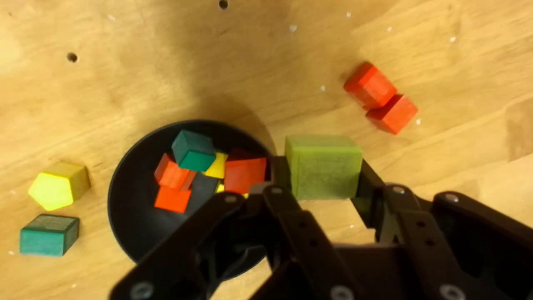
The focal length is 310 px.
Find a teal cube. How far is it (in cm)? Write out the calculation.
Location: (193, 151)
Endpoints: (171, 146), (215, 157)
Size in pixels = sqrt((215 - 171)**2 + (157 - 146)**2) = 45 px
Physical size ~ 4.5 cm
Depth = focal length * physical size / size in pixels = 310 * 4.5 / 45 = 31.0 cm
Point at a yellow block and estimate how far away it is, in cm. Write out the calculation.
Location: (61, 185)
Endpoints: (47, 167), (73, 202)
Size in pixels = sqrt((73 - 47)**2 + (202 - 167)**2) = 44 px
Physical size ~ 4.1 cm
Depth = focal length * physical size / size in pixels = 310 * 4.1 / 44 = 28.9 cm
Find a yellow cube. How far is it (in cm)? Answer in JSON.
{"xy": [215, 165], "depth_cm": 31.3}
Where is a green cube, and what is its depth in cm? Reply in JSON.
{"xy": [323, 166], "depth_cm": 15.1}
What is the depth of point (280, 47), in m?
0.33
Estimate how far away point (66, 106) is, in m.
0.32
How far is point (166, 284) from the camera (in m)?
0.08
